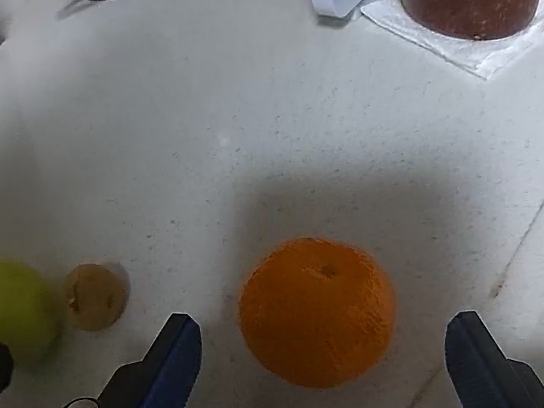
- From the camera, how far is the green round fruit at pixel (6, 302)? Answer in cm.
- The green round fruit at pixel (6, 302) sits about 13.7 cm away.
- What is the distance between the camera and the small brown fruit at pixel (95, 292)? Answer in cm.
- Approximately 15.4 cm.
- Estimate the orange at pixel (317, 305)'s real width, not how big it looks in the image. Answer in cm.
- 4.6 cm wide.
